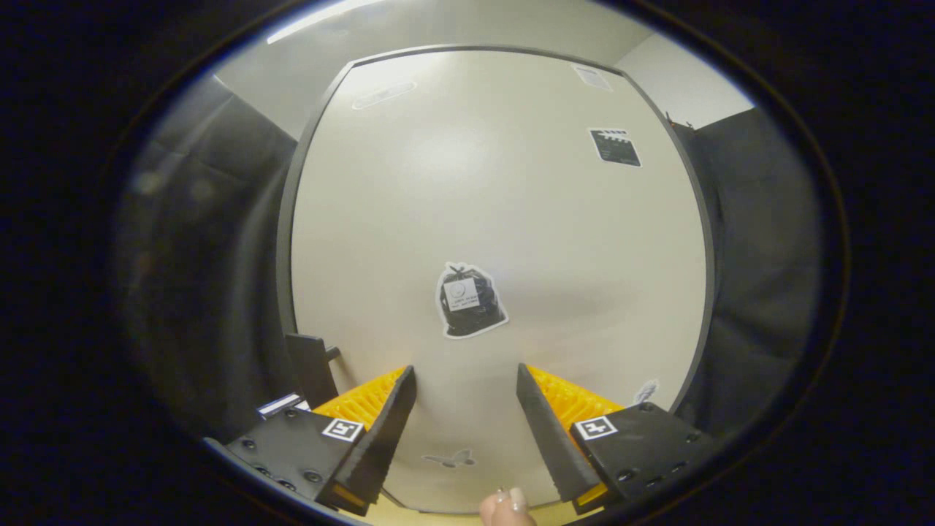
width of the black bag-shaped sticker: 36 millimeters.
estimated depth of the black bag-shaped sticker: 142 millimeters.
